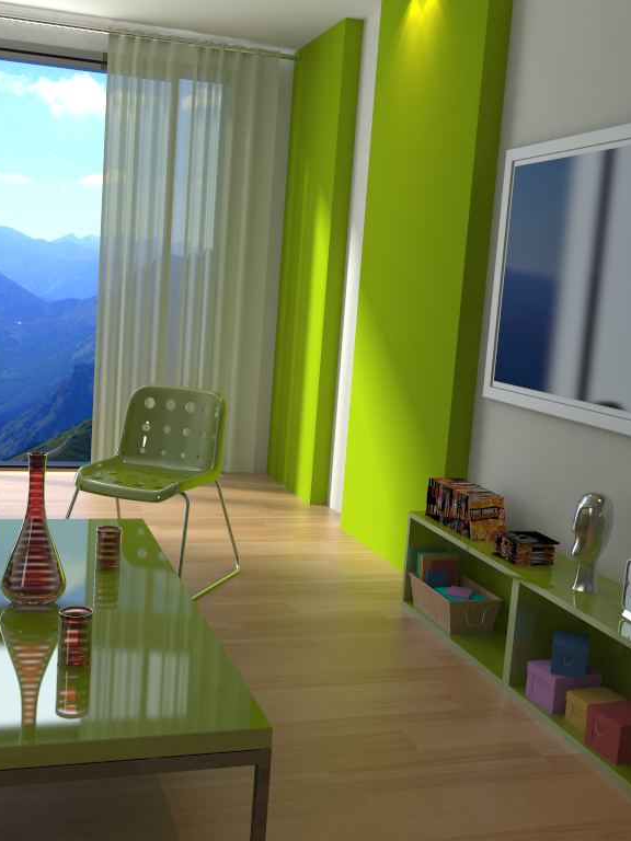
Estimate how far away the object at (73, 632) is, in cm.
217.8
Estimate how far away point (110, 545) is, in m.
2.86
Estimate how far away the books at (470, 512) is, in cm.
358.0
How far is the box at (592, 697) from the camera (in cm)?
281.1
